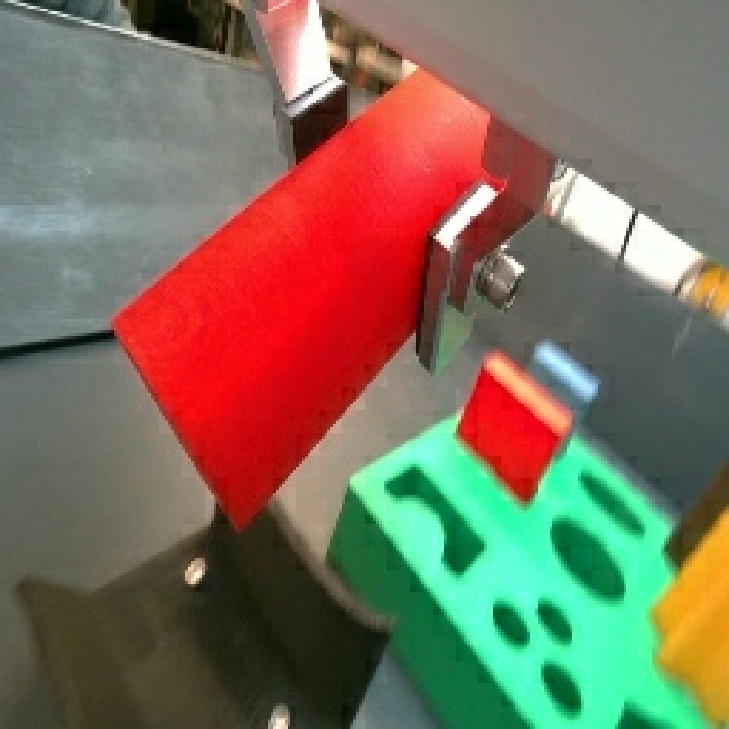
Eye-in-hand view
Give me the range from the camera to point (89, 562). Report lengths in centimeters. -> Maybe 23.9 centimeters.
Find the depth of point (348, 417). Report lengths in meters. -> About 0.399 meters.
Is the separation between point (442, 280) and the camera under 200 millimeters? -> Yes
